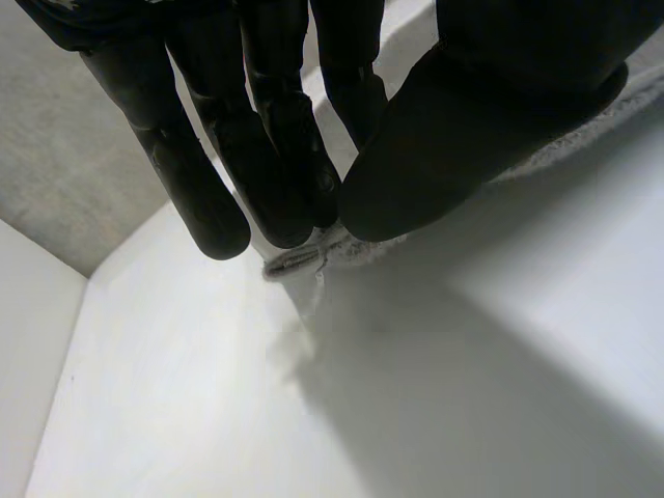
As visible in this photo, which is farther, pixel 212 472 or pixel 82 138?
pixel 82 138

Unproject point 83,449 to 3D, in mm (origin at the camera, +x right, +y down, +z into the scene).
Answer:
(-202, 160, 327)

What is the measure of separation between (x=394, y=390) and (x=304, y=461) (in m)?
0.05

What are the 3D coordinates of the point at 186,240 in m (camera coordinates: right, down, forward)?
(-0.183, -0.015, 0.507)

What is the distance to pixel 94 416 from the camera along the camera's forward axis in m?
0.35

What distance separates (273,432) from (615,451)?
151 millimetres

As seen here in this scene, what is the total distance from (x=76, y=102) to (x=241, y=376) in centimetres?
57.0

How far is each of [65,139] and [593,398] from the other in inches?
28.89

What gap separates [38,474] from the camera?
352 millimetres

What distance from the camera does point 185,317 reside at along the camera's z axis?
36.6 cm

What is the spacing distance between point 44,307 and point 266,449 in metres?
0.49

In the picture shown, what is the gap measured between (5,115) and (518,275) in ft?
2.36

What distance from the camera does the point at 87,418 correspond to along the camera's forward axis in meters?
0.36

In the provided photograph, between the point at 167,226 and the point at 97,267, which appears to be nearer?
the point at 167,226

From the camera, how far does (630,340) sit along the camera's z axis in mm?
137

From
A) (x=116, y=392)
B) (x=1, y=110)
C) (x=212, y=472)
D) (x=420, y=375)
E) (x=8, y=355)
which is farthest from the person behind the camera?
(x=1, y=110)

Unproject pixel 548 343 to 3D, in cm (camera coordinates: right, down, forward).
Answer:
(8.1, 3.4, 15.2)

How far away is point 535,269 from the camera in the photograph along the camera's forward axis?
0.18 m

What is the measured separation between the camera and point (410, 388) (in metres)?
0.18

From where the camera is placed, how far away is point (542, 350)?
0.498 ft

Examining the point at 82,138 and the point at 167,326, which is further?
the point at 82,138

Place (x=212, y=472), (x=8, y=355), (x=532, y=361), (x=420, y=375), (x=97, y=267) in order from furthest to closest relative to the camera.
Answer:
(x=97, y=267) > (x=8, y=355) > (x=212, y=472) > (x=420, y=375) > (x=532, y=361)

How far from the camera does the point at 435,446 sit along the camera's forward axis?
0.15m
